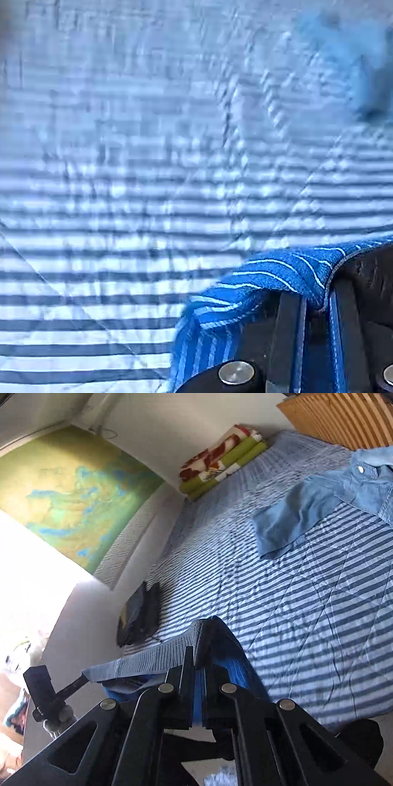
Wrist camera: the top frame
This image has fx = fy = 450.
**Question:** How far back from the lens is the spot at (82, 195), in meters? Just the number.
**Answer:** 0.417

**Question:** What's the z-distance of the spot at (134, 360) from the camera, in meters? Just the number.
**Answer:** 0.333

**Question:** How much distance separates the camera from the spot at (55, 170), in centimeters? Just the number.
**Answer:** 42.6

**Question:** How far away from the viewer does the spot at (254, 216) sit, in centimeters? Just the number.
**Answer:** 44.7

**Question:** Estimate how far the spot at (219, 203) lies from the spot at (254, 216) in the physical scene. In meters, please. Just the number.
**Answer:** 0.038

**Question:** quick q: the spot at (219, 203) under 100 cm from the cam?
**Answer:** Yes

